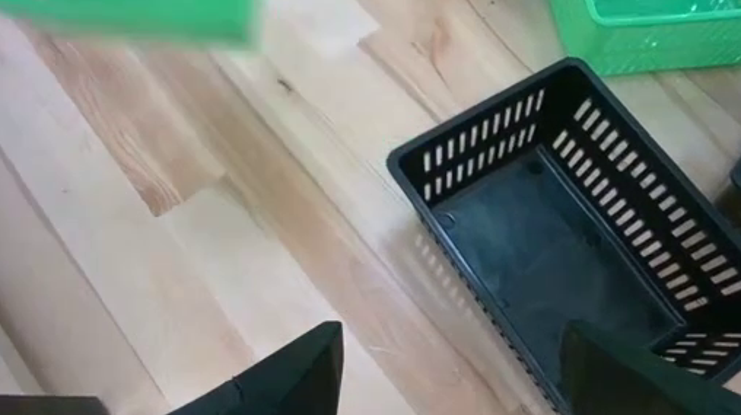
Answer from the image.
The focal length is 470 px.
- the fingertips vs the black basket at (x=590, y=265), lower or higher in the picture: lower
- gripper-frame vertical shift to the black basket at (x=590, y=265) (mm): 36 down
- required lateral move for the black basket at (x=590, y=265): right
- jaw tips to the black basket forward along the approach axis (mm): 139
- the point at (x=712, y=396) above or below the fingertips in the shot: below
